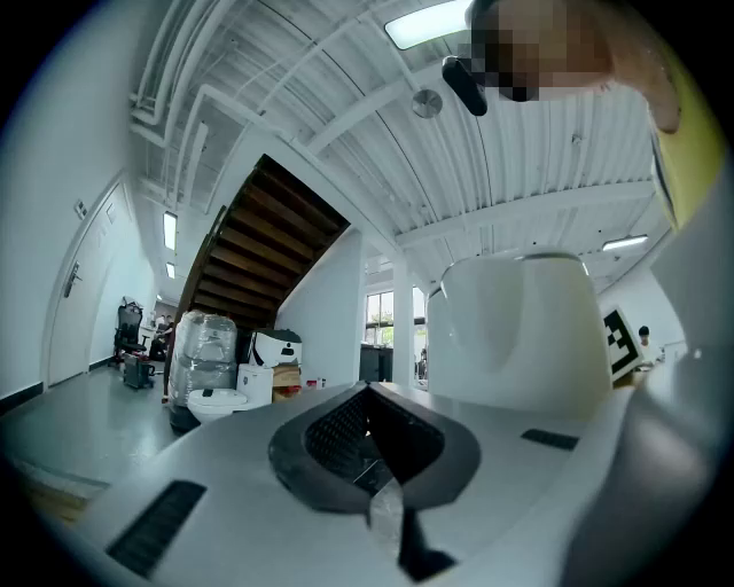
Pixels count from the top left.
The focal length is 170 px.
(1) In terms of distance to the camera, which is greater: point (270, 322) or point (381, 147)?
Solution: point (270, 322)
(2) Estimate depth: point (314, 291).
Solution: 7.7 feet
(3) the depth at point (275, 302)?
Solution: 8.8 feet
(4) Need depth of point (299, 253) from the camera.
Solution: 7.2 feet
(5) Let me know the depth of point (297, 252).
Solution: 7.1 feet
